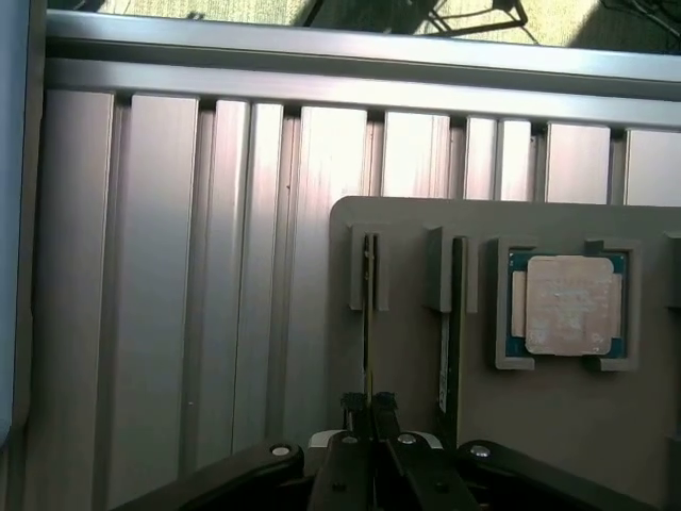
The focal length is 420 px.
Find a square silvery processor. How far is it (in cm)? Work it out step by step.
Position in the image: (570, 290)
Opposite edges: (571, 256), (571, 356)
Size in the image = 356 − 256 = 100 px
Real size ≈ 4.4 cm
Distance = focal length × real size ÷ size in the image = 420 × 4.4 ÷ 100 = 18.5 cm
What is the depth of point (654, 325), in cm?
19.8
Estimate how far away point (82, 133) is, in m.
0.195
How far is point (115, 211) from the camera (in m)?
0.197
